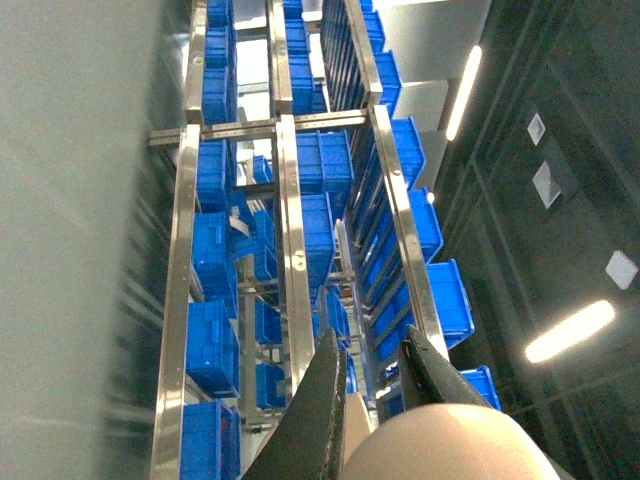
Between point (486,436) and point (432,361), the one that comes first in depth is point (486,436).
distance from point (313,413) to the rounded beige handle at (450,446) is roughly 0.9 inches
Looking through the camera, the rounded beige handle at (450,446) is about 2.6 inches away.
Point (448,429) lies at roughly 2.7 inches from the camera.
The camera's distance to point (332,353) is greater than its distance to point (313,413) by 1.0 inches.
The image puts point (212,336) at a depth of 70.5 inches.
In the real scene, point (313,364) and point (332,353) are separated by 0.2 inches, point to point.
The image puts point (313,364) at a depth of 3.7 inches.
